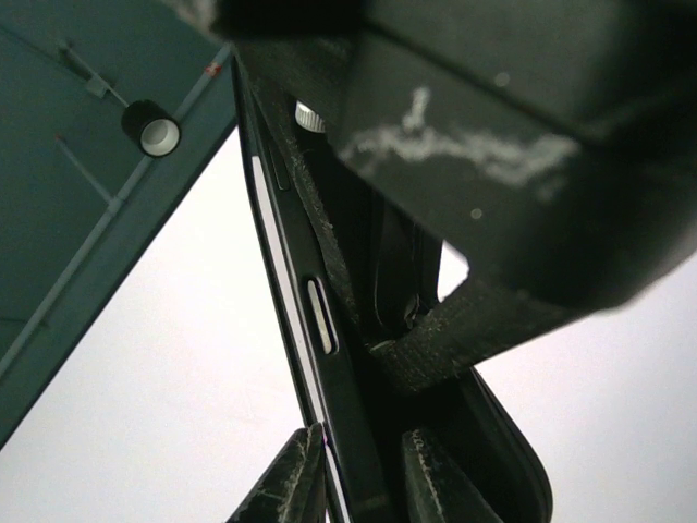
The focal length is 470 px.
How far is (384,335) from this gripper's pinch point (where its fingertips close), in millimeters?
20

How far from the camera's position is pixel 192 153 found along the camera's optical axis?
1152 mm

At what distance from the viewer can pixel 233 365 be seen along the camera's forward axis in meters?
0.533

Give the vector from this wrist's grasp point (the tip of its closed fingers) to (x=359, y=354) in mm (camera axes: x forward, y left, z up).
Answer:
(2, 1, 15)

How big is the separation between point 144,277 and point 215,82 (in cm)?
75.4

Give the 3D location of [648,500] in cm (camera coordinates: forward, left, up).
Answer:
(38.4, -24.9, -19.8)

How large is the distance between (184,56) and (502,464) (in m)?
1.323

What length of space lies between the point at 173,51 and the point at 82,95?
243 mm

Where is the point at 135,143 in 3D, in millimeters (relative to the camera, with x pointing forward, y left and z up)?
(1084, 490, 272)

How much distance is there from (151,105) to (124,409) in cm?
77.3

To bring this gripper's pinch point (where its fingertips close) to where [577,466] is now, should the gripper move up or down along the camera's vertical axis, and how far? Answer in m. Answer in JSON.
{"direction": "down", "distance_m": 0.146}

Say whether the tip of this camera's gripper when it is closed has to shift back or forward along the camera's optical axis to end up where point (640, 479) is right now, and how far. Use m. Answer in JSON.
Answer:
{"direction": "forward", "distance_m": 0.294}

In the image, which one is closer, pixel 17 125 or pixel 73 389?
pixel 73 389

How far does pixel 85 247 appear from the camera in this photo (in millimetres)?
1237

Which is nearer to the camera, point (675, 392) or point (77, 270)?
point (675, 392)

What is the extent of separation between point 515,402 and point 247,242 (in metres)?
0.335

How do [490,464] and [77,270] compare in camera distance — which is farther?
[77,270]

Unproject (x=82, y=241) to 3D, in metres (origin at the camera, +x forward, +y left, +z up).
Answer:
(1.227, 0.693, 0.053)

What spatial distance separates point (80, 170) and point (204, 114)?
1.075 ft

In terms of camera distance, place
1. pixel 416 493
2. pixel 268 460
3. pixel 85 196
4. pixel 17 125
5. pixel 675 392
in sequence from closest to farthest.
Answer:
pixel 416 493 < pixel 675 392 < pixel 268 460 < pixel 17 125 < pixel 85 196

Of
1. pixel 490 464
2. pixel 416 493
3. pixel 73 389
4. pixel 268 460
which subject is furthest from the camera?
pixel 73 389

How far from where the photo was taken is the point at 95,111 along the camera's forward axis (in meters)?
1.117

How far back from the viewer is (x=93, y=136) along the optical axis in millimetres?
1136

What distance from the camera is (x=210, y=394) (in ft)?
1.765

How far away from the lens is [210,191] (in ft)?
1.927

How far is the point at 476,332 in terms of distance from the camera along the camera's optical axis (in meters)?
0.061

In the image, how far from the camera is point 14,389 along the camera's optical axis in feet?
4.060
